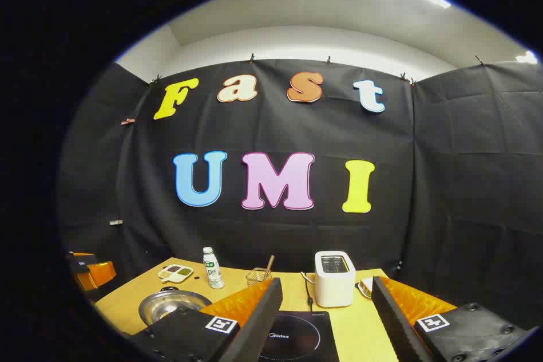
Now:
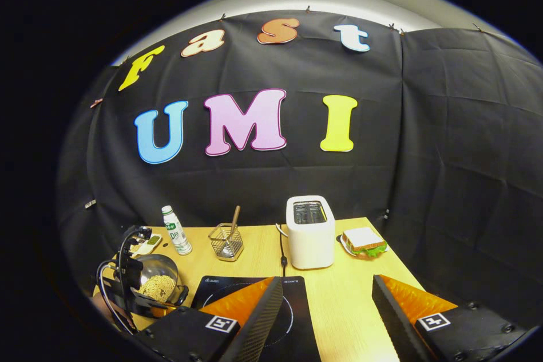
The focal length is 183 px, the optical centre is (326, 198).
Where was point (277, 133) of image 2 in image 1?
[306, 195]
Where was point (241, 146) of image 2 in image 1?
[274, 204]
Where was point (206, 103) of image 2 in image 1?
[244, 159]
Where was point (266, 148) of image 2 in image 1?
[296, 208]
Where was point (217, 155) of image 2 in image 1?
[252, 209]
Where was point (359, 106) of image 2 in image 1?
[376, 170]
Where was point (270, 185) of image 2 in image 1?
[298, 239]
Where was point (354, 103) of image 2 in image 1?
[372, 167]
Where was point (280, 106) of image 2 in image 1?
[309, 170]
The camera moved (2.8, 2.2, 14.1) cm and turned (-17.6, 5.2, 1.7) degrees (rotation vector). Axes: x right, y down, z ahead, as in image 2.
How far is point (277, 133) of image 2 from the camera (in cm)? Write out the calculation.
Same point in image 1: (306, 195)
Lens distortion: too large to triangulate
Depth by eye: about 74.9 cm
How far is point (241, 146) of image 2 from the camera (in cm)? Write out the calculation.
Same point in image 1: (274, 204)
Lens distortion: too large to triangulate
Depth by eye: about 72.6 cm
